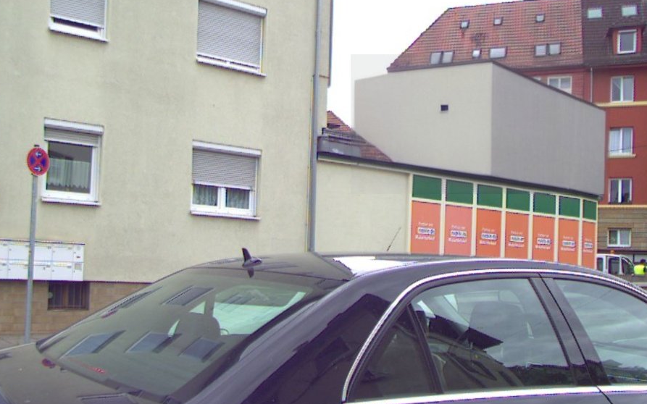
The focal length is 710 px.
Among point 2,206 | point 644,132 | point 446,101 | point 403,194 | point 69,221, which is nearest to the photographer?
point 2,206

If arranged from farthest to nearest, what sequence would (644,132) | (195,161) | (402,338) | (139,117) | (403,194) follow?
(644,132) > (403,194) > (195,161) > (139,117) > (402,338)

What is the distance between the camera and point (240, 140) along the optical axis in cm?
1471

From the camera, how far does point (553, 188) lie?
21.4 m

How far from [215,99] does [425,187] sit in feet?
20.5

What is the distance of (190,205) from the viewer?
46.4ft

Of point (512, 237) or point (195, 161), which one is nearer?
point (195, 161)

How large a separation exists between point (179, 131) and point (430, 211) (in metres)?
7.14

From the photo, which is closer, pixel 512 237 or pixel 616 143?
pixel 512 237

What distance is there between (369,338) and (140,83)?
10.8m

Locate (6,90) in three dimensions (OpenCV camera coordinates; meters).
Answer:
(-5.40, -1.83, 11.77)

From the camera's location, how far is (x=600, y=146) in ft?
165

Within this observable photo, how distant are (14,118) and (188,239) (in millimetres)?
3913

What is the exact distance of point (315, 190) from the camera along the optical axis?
52.4 ft

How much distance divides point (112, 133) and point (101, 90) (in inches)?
30.3

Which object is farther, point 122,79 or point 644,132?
point 644,132

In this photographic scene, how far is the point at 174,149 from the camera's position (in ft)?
45.2

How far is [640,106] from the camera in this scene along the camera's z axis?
164 feet

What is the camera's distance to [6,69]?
11828mm

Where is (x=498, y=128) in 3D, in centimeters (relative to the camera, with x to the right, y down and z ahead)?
(1214, -489, 5209)

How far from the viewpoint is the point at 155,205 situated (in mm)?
13457

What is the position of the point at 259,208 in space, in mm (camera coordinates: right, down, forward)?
(-1365, 127, 14953)

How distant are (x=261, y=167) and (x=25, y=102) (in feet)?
16.3
